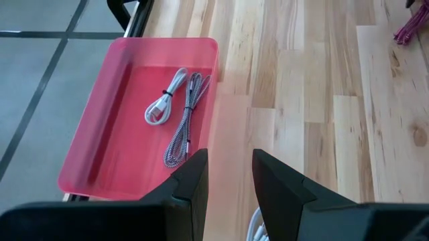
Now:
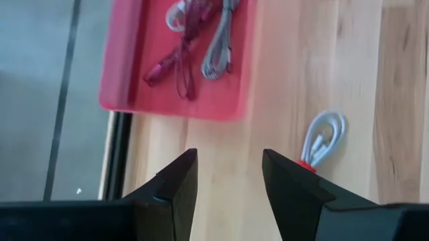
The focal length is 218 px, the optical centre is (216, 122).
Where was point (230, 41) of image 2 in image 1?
[189, 135]
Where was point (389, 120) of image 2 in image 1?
hidden
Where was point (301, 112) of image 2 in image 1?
[248, 201]
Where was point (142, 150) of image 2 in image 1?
hidden
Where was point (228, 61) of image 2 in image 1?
[187, 152]
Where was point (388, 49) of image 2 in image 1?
[311, 152]
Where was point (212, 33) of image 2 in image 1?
[174, 126]
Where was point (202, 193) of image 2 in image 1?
out of view
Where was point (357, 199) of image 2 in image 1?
on the gripper
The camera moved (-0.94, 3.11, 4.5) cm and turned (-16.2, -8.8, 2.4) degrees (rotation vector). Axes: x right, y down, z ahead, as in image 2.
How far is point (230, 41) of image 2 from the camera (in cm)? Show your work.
Same point in image 1: (189, 135)
Lens distortion: small
Corrected for the turn = (189, 135) rotated by (16.2, 8.8, -2.4) degrees = (222, 73)
Shift in y = 73 - 41 = 32 px
Pixels from centre = 73 - 122 = -49 px
Depth = (focal length * move down - pixels from centre * move ahead) / shift = (218 * 3.11 - (-49) * 4.5) / 32 = (677.98 - (-220.5)) / 32 = 898.48 / 32 = 28.1 cm
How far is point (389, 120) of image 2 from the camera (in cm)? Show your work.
Same point in image 1: hidden, so can't triangulate
Depth by eye: about 22.8 cm
